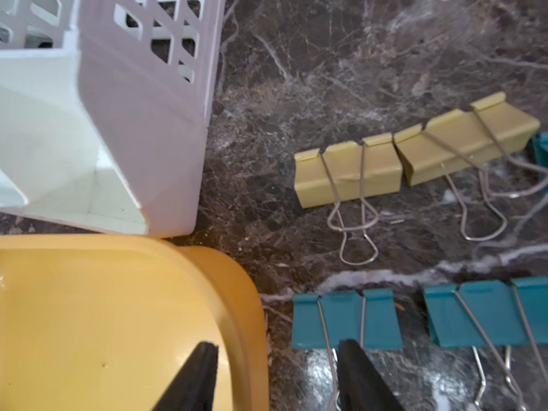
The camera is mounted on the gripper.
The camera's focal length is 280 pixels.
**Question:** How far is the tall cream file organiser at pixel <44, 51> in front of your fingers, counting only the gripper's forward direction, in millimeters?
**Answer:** 43 millimeters more.

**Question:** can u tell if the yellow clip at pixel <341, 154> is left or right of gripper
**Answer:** It's right for the yellow clip at pixel <341, 154>.

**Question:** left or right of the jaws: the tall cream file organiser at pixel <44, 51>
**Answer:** From what I can see, left.

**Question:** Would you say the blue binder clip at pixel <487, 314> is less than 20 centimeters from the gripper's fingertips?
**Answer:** yes

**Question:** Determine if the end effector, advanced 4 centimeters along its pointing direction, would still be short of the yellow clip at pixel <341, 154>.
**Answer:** yes

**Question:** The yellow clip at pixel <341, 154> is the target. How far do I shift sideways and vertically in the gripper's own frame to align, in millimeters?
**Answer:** The sideways and vertical offset from the gripper's axis to the yellow clip at pixel <341, 154> is 34 millimeters right and 41 millimeters up.

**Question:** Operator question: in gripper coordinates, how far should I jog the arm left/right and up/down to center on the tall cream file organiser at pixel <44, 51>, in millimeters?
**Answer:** The gripper should go 78 millimeters left and 86 millimeters up.

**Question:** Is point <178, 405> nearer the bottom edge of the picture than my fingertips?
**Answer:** Yes.

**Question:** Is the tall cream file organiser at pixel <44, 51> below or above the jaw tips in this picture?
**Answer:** The tall cream file organiser at pixel <44, 51> appears above the jaw tips in the picture.

